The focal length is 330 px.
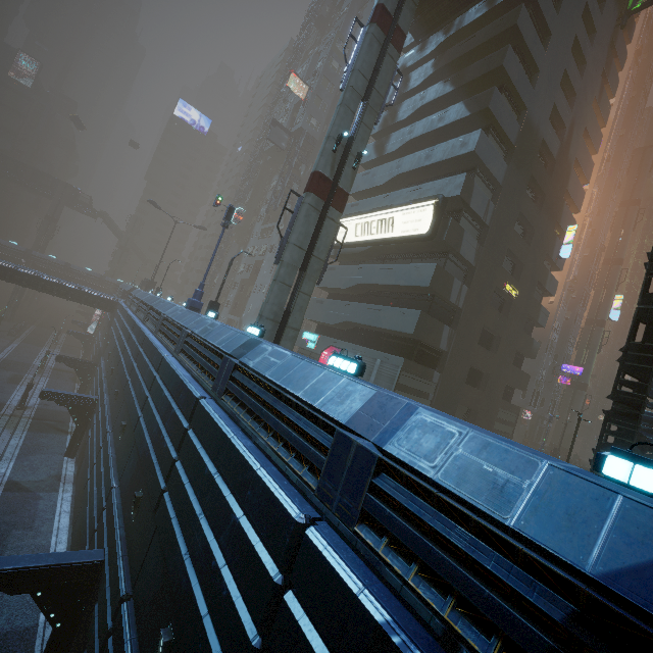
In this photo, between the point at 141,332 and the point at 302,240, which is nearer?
the point at 302,240

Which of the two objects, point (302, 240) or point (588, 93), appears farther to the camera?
point (588, 93)

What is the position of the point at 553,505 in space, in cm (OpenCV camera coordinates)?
(235, 186, 338)

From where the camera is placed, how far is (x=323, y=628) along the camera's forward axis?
406 cm

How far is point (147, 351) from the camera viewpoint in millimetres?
17547

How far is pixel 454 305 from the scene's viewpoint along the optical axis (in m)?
21.4

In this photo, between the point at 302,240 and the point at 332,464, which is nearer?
the point at 332,464

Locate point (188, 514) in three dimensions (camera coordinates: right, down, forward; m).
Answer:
(-3.31, 4.51, 7.83)

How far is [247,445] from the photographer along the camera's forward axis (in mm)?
7184

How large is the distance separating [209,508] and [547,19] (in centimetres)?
3471

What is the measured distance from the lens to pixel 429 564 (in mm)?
3789

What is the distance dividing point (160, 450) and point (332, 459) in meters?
7.97

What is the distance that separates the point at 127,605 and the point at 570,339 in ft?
164

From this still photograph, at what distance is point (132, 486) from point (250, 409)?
26.6 ft

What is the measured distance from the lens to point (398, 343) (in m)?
21.5

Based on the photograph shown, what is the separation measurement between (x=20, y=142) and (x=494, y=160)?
10341 centimetres

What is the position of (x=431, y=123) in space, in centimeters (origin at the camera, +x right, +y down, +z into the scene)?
(770, -1491, 2403)

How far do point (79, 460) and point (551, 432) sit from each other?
66235 millimetres

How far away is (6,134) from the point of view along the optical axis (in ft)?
236

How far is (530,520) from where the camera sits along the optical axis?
3.36m

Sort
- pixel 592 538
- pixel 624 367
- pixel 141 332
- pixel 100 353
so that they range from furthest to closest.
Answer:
pixel 100 353
pixel 141 332
pixel 624 367
pixel 592 538

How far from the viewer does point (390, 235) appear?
2312cm

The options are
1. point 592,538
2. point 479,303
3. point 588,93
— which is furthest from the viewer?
point 588,93
